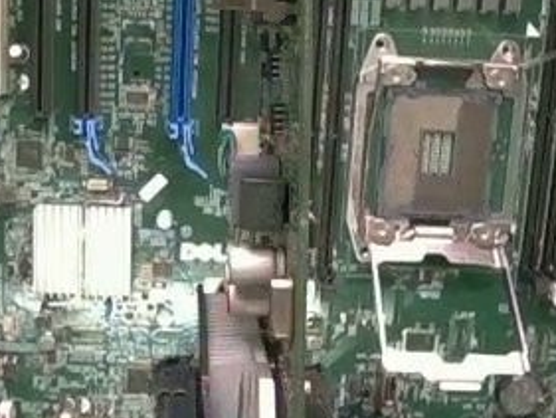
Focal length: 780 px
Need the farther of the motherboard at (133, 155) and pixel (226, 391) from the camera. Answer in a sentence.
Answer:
The motherboard at (133, 155) is further.
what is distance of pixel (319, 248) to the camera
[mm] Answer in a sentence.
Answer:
The camera is 360 mm from pixel (319, 248).
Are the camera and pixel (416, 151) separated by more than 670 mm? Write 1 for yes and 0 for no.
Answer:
0
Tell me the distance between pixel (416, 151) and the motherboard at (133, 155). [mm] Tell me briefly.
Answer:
About 126 mm, straight-line.
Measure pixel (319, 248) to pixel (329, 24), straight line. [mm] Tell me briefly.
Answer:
Somewhere around 100 mm.
